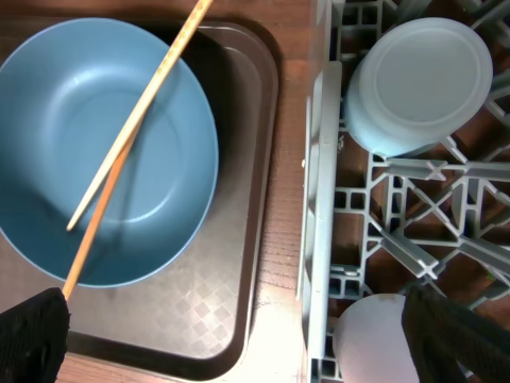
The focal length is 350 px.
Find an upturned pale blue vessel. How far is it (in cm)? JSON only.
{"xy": [419, 85], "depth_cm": 16.1}
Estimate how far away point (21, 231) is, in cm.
29.1
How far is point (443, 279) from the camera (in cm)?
25.8
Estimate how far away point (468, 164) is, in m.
0.237
